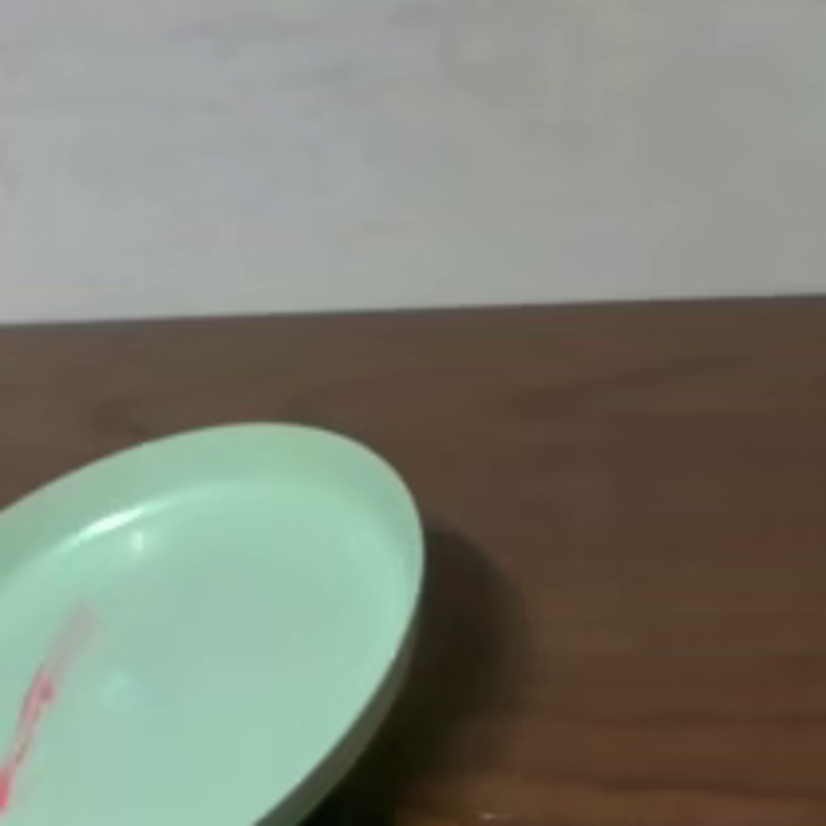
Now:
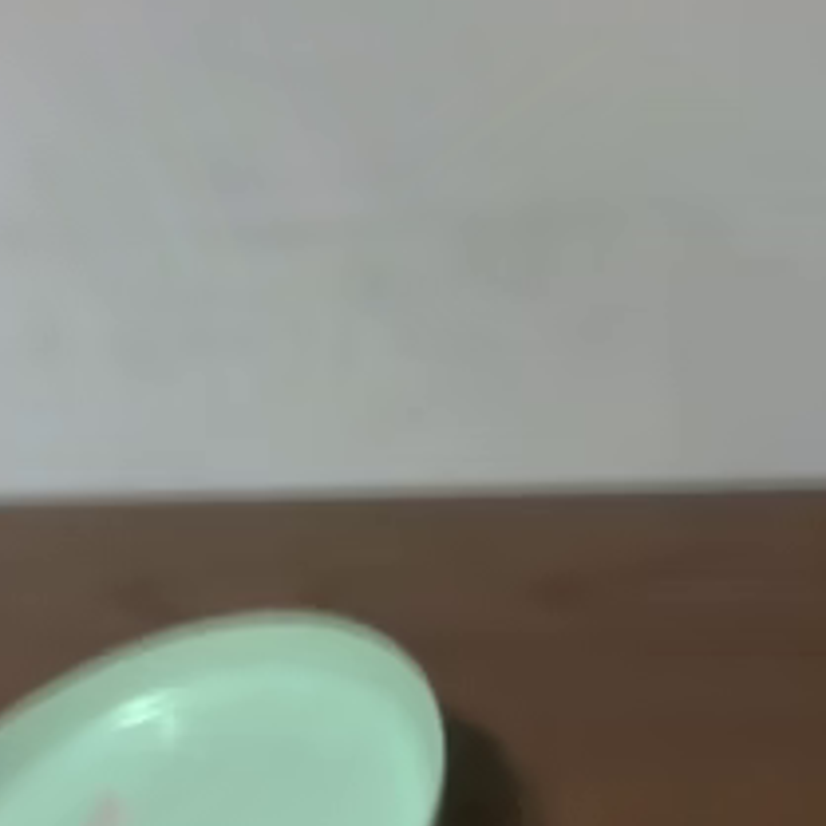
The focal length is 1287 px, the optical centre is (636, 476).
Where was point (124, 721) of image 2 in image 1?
[100, 537]
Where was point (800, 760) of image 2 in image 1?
[790, 563]
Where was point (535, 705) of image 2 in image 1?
[519, 514]
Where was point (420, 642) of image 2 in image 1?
[401, 452]
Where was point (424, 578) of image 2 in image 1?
[406, 393]
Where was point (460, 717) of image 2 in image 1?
[441, 526]
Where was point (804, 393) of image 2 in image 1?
[797, 195]
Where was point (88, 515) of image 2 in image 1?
[61, 339]
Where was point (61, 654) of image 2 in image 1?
[35, 474]
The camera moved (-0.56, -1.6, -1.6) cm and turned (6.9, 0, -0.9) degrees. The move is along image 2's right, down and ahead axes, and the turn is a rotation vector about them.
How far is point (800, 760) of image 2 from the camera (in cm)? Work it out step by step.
In image 1: (790, 563)
Lens distortion: small
Without the rotation = (790, 563) rotated by (-6.9, 0, 0.9) degrees = (790, 723)
Parallax in y = 723 − 760 = -37 px
Pixels from centre = 723 − 476 = 247 px
Depth = (focal length × move down − pixels from centre × move ahead) ÷ parallax = (1287 × (-1.6) − 247 × (-1.6)) ÷ (-37) = (-2059.2 − (-395.2)) ÷ (-37) = -1664 ÷ (-37) = 45.0 cm
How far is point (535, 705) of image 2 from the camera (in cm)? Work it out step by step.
In image 1: (519, 514)
Lens distortion: small
Without the rotation = (519, 514) rotated by (-6.9, 0, 0.9) degrees = (516, 669)
Parallax in y = 669 − 705 = -36 px
Pixels from centre = 669 − 476 = 193 px
Depth = (focal length × move down − pixels from centre × move ahead) ÷ parallax = (1287 × (-1.6) − 193 × (-1.6)) ÷ (-36) = (-2059.2 − (-308.8)) ÷ (-36) = -1750.4 ÷ (-36) = 48.6 cm
